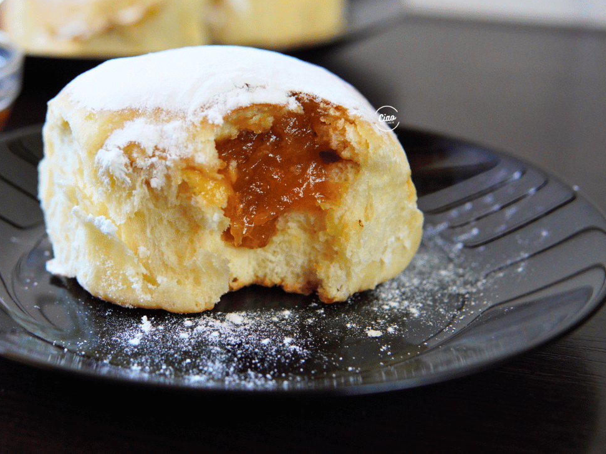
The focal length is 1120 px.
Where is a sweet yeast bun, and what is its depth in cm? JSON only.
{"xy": [221, 180], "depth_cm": 24.9}
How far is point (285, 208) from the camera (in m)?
0.261
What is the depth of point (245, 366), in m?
0.227
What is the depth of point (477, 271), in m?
0.264
